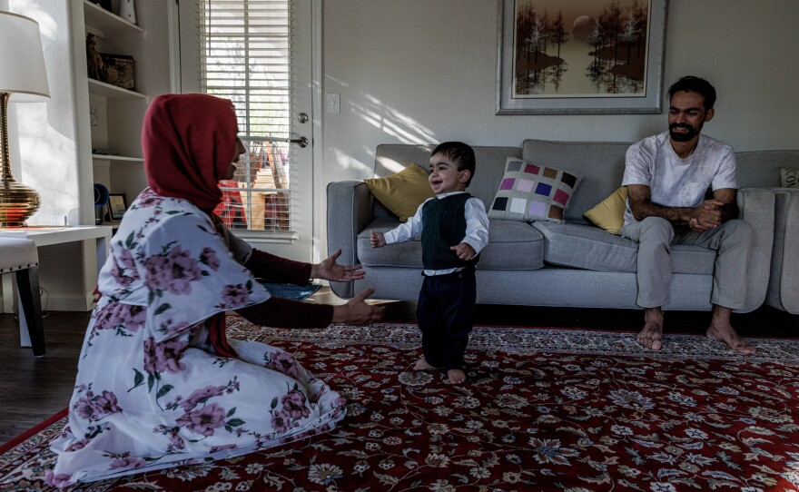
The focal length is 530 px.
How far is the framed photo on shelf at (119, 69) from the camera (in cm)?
332.8
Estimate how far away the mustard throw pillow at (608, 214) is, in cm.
274.2
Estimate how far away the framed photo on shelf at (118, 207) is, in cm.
336.5
